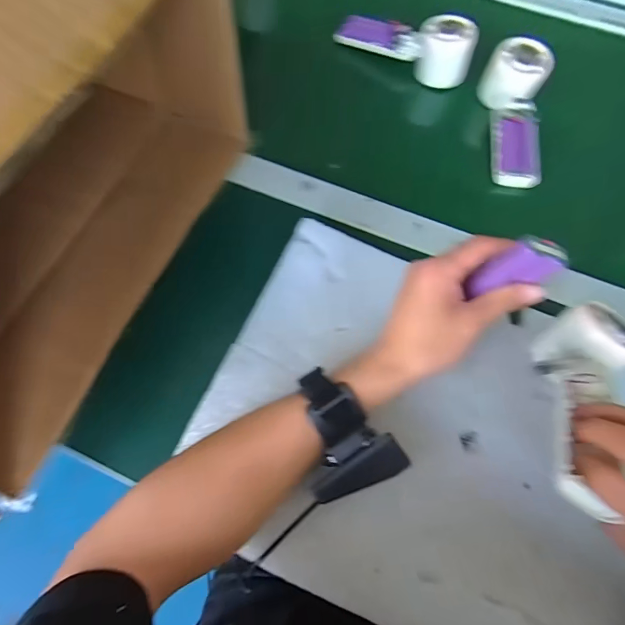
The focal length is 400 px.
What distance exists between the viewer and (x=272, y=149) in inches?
27.38

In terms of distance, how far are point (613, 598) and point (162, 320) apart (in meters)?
0.419

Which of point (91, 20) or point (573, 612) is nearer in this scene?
point (91, 20)

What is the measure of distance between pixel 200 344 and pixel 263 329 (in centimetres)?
10.3

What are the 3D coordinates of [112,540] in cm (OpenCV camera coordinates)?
(-12.2, 13.8, 24.3)

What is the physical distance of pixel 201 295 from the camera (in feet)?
1.390

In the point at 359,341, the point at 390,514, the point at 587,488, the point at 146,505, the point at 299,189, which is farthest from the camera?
the point at 299,189

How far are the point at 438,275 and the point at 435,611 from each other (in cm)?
23.3

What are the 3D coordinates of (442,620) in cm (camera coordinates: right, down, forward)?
(9.0, 21.3, 28.2)

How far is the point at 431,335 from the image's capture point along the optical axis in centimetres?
27.6

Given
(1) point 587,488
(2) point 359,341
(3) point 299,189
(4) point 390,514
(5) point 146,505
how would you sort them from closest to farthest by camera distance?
(1) point 587,488, (5) point 146,505, (4) point 390,514, (2) point 359,341, (3) point 299,189

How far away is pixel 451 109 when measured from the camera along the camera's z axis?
1.723 ft

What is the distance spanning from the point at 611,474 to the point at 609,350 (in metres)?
0.098

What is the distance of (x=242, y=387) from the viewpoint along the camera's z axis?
0.342 m

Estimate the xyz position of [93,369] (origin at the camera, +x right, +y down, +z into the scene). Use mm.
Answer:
(-187, 48, 340)

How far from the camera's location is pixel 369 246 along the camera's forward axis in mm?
384

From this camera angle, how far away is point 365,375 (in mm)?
285

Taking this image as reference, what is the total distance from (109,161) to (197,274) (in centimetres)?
16.5

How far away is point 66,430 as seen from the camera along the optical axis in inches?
13.01

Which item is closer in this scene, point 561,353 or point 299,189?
point 561,353

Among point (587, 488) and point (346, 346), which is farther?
point (346, 346)

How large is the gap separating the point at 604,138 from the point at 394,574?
3.404ft

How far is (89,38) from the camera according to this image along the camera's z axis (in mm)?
242
